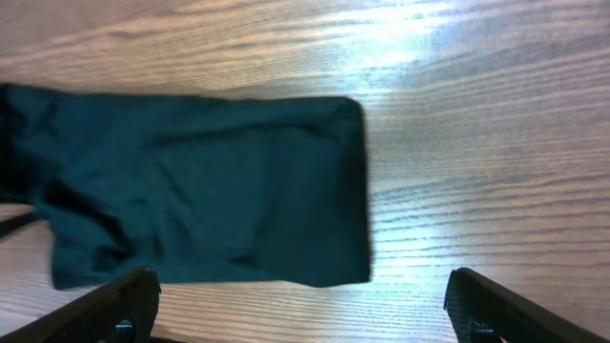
L/R of the dark fabric at (202, 189) w.r.t. gripper	Left.
the dark fabric at (202, 189) distance along gripper axis	201mm.
